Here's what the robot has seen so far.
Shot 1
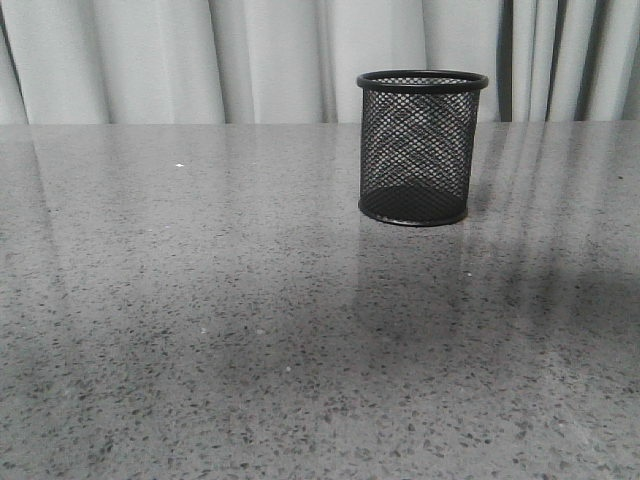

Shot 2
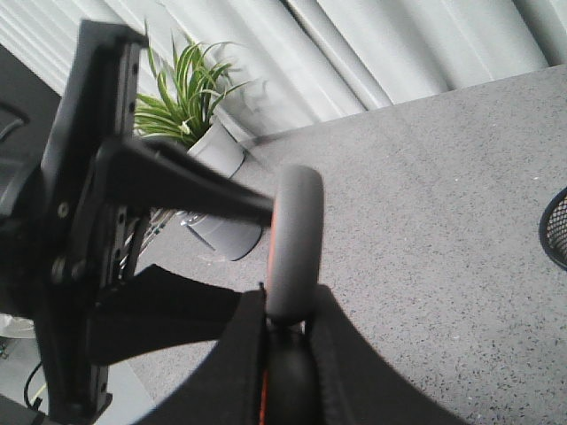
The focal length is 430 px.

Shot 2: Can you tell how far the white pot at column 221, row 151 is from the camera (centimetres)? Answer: about 112 cm
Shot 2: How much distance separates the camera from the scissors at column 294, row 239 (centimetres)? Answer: about 9 cm
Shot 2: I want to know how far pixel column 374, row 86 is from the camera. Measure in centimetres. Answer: about 80 cm
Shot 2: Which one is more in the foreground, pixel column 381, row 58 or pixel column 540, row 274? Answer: pixel column 540, row 274
